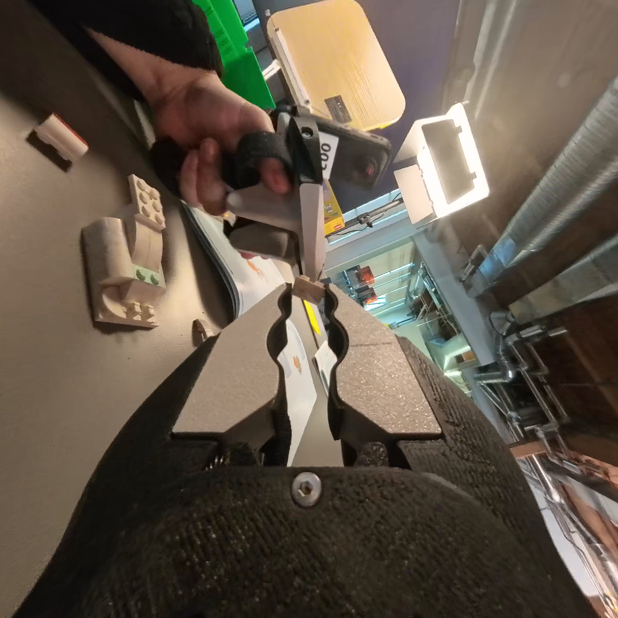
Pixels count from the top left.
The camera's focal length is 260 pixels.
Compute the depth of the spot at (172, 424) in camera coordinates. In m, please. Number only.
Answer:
0.066
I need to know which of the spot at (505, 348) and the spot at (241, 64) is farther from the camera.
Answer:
spot at (505, 348)
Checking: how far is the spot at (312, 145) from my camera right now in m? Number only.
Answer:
0.162
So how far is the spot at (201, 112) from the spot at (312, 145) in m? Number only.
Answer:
0.093
